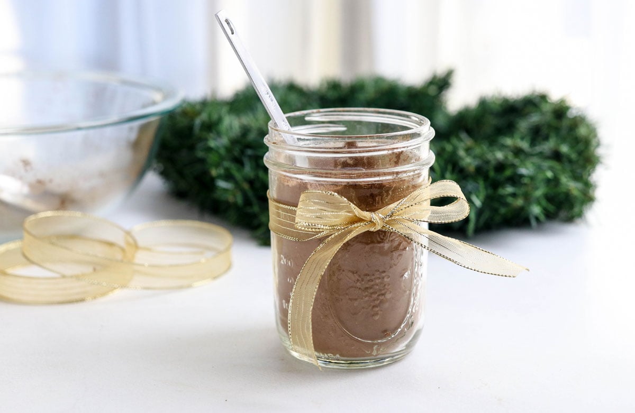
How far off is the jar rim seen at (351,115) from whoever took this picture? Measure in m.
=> 0.507 meters.
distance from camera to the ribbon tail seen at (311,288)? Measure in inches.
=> 18.0 inches.
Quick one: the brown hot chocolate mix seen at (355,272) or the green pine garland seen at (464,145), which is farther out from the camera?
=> The green pine garland.
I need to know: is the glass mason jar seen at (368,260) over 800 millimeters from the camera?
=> No.
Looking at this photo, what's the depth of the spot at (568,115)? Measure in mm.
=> 712 millimeters.
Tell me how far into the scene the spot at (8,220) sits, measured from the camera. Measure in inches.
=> 24.8 inches.
